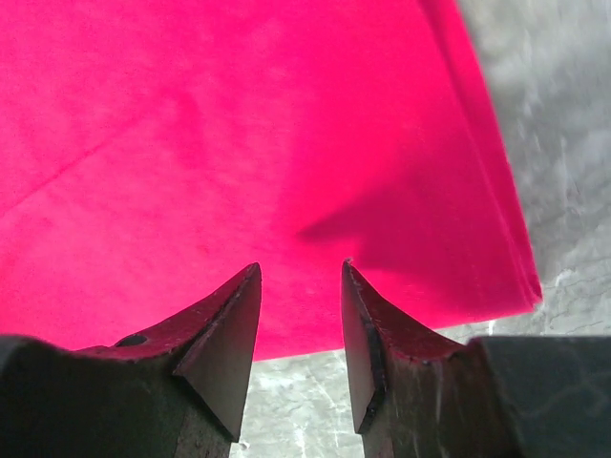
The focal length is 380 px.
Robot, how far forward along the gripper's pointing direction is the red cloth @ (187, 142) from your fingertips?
0.047m.
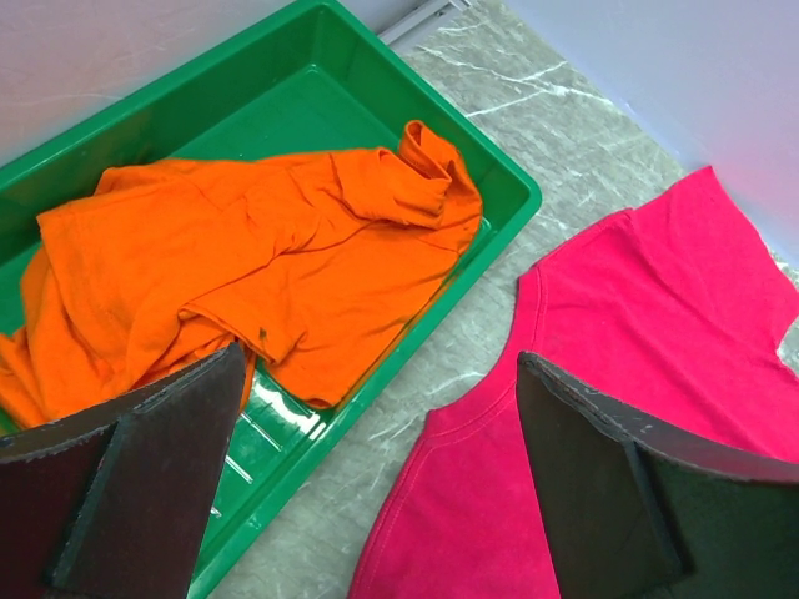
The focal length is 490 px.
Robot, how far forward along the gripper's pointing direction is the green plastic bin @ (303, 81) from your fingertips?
0.335m.
